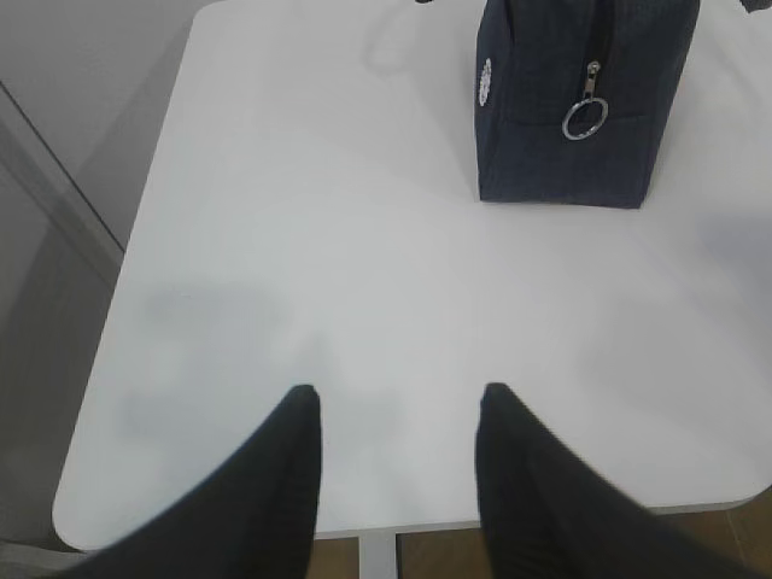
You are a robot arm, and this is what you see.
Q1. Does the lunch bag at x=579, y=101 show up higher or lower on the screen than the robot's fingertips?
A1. higher

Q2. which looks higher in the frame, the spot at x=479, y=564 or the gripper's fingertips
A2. the gripper's fingertips

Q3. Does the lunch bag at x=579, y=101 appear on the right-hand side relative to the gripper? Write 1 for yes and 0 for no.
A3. 1

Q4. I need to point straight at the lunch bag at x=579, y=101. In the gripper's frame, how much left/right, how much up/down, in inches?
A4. 4.7 in right / 1.6 in up

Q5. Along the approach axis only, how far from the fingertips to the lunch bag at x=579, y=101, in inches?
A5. 11.5 in

